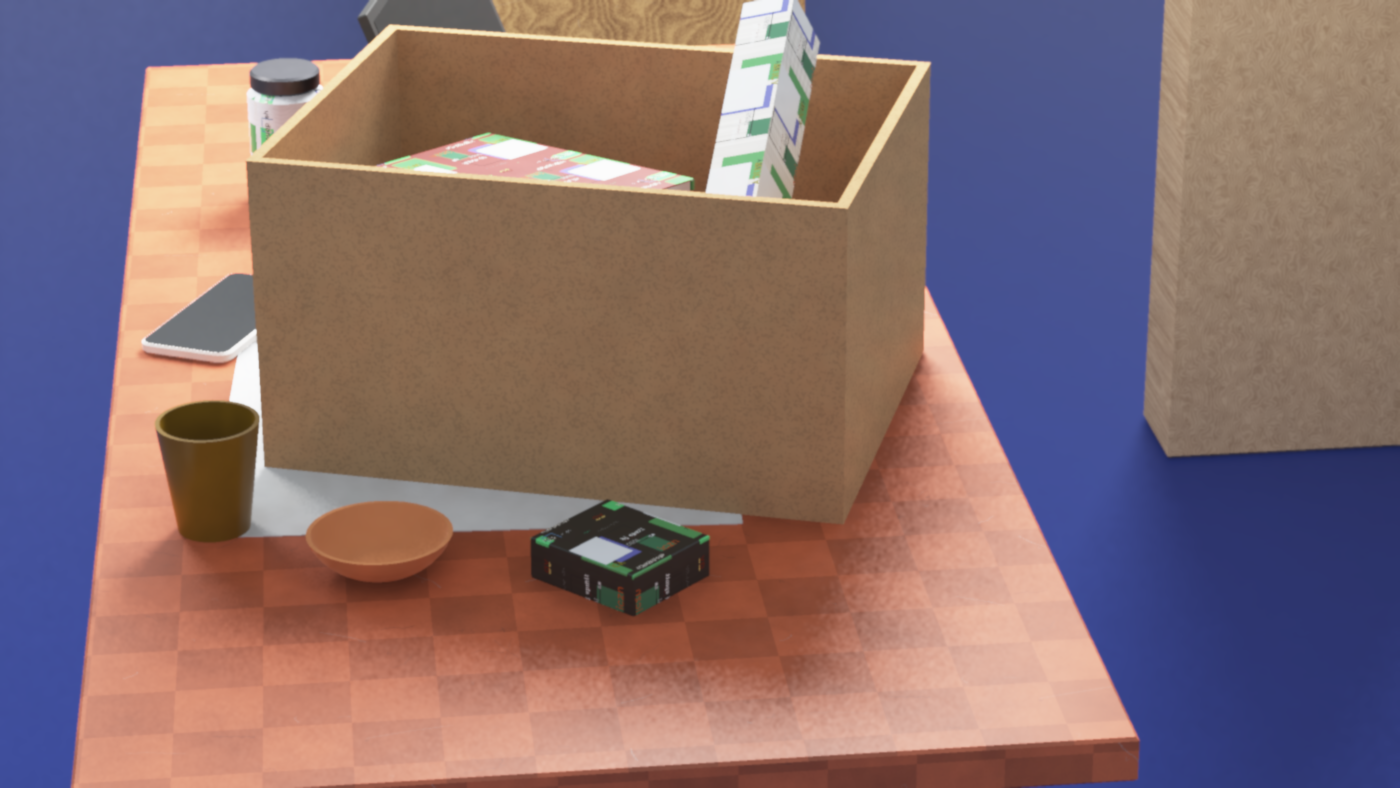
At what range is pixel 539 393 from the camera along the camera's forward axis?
2264mm

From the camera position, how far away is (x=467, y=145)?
243.3 cm

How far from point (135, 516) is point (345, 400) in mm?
158

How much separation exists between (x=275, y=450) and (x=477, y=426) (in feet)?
0.482

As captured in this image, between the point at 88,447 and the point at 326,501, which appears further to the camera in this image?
the point at 88,447

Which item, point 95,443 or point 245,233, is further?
point 95,443

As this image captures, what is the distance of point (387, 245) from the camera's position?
224.7cm

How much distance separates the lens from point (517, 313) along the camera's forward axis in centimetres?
224.4

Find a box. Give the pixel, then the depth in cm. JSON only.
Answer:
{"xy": [765, 102], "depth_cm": 229.8}

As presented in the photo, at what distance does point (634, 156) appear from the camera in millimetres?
2501

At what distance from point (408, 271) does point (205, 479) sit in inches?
7.49

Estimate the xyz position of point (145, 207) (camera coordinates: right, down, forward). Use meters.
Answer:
(-0.450, -0.151, 2.798)

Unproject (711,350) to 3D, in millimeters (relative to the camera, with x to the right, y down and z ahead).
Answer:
(7, -28, 2222)

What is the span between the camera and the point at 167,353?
2.510 meters

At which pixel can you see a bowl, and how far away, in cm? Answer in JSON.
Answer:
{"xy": [379, 539], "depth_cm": 222.0}

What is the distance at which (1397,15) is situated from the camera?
3946mm

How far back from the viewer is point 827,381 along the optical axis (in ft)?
7.255

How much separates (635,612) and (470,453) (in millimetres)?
220

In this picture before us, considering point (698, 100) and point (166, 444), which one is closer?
point (166, 444)
